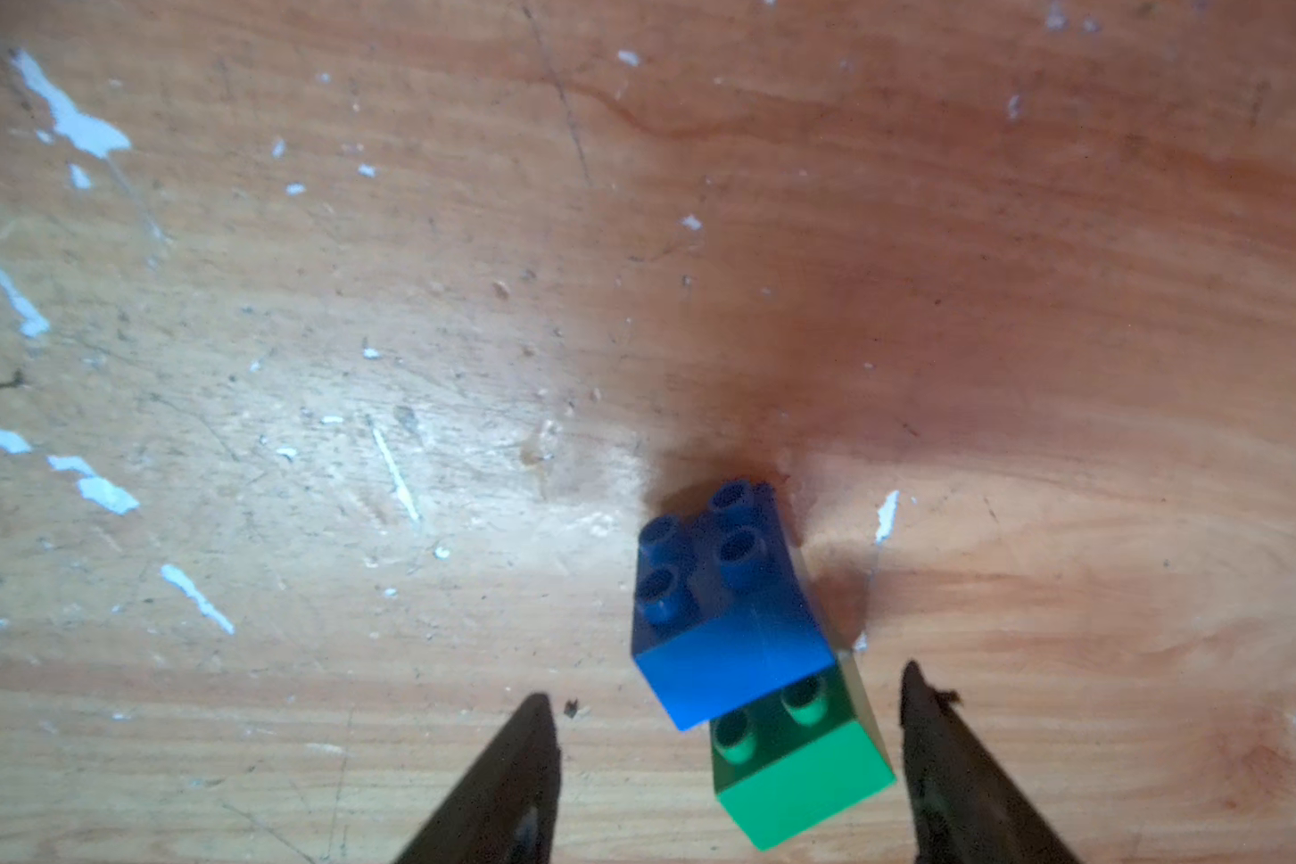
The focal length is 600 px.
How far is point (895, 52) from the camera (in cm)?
10.7
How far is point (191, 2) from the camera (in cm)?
9.4
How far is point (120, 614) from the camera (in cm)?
12.7
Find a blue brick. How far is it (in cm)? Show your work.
Position in the image: (728, 638)
Edges: (632, 638), (794, 569)
Apparent span = √((794 − 632)² + (638 − 569)²) = 176 px
Real span ≈ 3.1 cm
Depth = focal length × real span / apparent span = 600 × 3.1 / 176 = 10.6 cm
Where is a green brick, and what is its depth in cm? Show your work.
Position in the image: (799, 754)
Edges: (718, 796), (872, 716)
Apparent span = √((872 − 718)² + (796 − 716)²) = 174 px
Real span ≈ 3.4 cm
Depth = focal length × real span / apparent span = 600 × 3.4 / 174 = 11.7 cm
